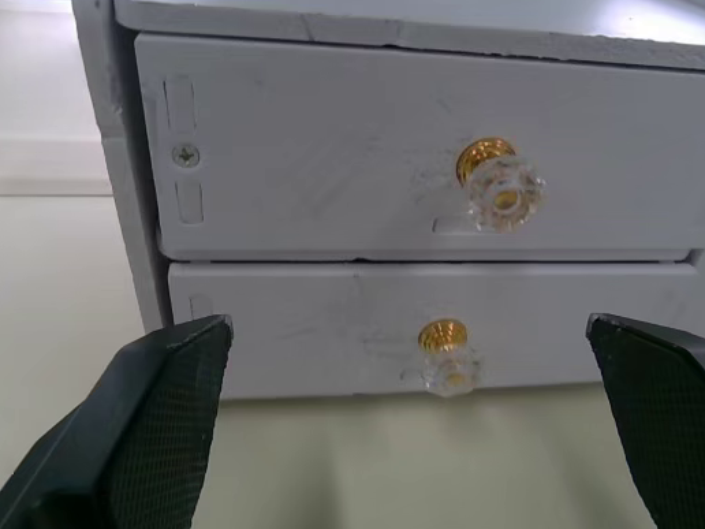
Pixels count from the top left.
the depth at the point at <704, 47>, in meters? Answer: 0.110 m
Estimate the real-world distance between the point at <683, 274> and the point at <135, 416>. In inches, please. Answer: 5.9 in
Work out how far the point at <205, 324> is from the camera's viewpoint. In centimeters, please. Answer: 9.2 cm
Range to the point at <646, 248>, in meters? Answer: 0.141 m
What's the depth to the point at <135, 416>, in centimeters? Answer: 6.3 cm
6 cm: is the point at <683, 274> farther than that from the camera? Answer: yes
